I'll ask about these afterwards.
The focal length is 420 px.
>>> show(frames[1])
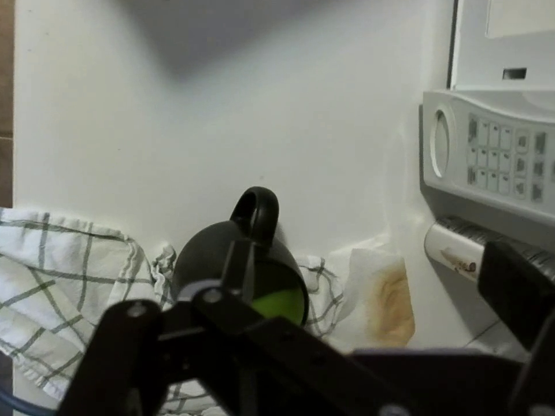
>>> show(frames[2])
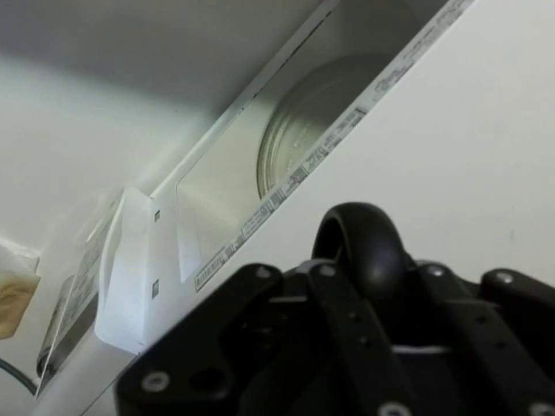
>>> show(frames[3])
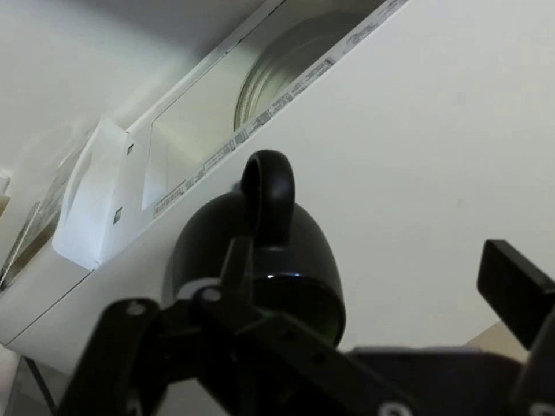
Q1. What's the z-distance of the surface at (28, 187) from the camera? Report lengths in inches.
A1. roughly 22.8 in

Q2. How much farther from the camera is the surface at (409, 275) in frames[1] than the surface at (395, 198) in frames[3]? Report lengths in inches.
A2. 5.3 in

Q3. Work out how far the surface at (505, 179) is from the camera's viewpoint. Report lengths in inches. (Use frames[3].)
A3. roughly 14.1 in

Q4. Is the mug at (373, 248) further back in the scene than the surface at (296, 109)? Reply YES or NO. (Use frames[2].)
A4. NO

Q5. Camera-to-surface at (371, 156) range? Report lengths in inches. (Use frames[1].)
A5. roughly 17.0 in

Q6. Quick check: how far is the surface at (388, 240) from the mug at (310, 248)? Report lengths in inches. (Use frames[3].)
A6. roughly 6.4 in

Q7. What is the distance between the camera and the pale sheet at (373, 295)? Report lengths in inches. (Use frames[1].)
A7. roughly 18.1 in

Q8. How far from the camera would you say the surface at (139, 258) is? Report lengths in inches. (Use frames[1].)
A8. roughly 14.9 in

